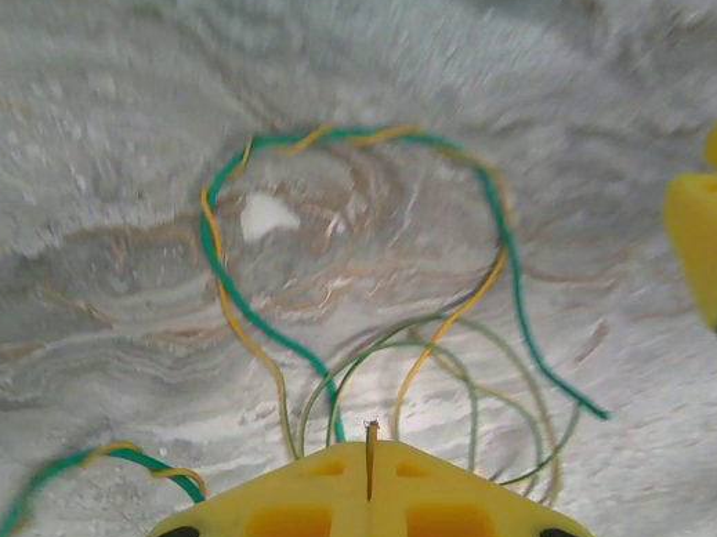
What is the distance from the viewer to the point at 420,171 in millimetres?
224

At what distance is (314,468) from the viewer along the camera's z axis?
3.16 inches

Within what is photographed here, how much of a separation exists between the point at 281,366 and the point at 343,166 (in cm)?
8.1

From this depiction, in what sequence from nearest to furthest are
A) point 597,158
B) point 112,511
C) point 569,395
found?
point 112,511
point 569,395
point 597,158

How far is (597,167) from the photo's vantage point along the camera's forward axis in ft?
0.820

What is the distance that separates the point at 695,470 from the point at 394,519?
0.228 m

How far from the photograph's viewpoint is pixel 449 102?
234 mm

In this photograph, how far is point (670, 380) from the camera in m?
0.239

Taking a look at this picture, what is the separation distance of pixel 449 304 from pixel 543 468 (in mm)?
76

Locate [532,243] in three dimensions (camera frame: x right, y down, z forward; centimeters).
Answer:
(7.5, -1.1, 23.3)

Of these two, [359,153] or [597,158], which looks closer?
[359,153]

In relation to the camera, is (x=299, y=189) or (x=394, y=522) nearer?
(x=394, y=522)

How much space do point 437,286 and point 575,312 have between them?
6.5 cm

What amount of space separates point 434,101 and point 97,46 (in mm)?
133

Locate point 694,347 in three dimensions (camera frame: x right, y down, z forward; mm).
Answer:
(154, 36, 246)

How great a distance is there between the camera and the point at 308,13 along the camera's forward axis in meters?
0.224

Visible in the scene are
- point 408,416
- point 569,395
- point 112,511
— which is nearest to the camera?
point 112,511

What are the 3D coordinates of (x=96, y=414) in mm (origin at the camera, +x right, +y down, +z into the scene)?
(-86, 48, 176)

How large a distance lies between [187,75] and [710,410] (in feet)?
0.872

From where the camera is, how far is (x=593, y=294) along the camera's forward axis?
23.6 cm

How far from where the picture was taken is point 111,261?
18.6 centimetres

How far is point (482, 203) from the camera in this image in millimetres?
230
